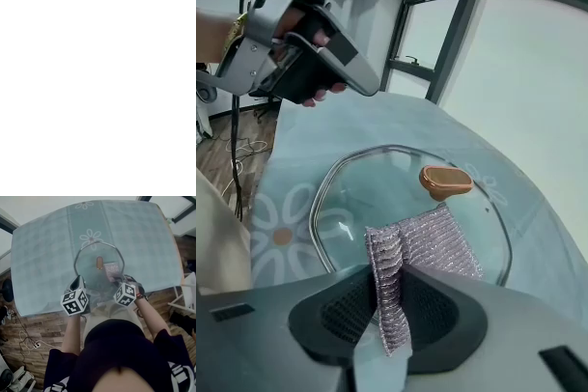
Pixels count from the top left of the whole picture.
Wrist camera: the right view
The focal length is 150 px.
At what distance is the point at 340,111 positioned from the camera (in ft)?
1.25

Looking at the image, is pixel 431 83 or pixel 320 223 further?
pixel 431 83

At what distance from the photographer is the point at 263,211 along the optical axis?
145 mm

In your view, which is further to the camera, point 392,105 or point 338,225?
point 392,105

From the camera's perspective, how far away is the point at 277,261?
11.9 cm

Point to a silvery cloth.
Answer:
(422, 243)

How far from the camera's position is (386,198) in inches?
8.34

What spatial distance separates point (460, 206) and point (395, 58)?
6.682ft

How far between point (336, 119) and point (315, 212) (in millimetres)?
288

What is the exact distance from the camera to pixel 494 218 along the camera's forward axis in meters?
0.25

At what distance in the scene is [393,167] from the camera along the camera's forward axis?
0.26 m

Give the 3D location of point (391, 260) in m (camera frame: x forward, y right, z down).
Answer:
(0.095, 0.000, 0.044)

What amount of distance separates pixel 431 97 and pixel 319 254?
1346 millimetres

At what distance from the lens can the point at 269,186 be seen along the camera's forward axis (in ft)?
0.55

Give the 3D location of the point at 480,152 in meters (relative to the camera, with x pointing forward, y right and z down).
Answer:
(0.449, 0.306, -0.150)

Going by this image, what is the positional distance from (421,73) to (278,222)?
1587 mm

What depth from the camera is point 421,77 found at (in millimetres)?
1133

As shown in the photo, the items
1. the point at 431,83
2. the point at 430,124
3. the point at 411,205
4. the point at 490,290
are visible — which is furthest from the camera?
the point at 431,83
